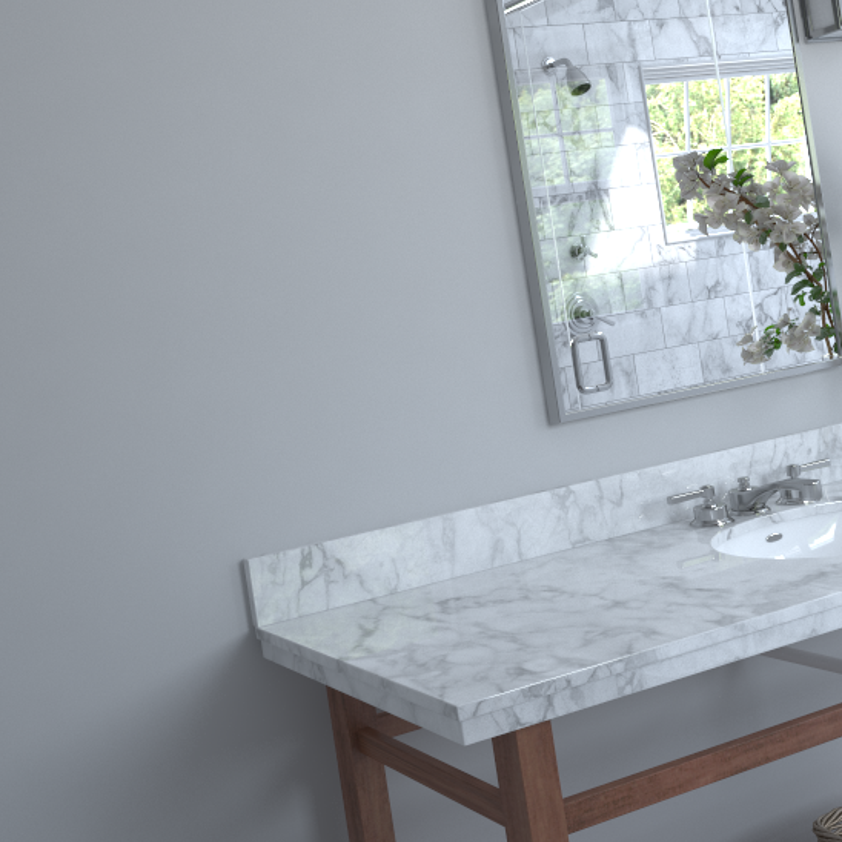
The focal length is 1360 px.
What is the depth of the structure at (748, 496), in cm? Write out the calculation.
Edge pixels: (666, 499), (830, 463)
Real size ≈ 30.6 cm
Size in pixels = √((830 - 666)² + (499 - 463)²) = 168 px
Depth = focal length × real size / size in pixels = 1360 × 30.6 / 168 = 247.7 cm
